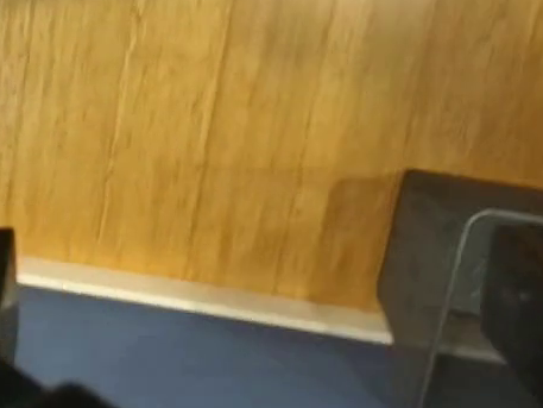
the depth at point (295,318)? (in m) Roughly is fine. About 1.28 metres from the camera.
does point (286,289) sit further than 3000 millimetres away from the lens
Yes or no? no
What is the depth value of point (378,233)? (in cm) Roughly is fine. Maybe 131 centimetres.
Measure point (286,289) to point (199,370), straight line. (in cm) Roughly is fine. Just about 28 centimetres.
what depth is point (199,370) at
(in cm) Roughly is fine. About 106 centimetres.
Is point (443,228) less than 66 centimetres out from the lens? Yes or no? no
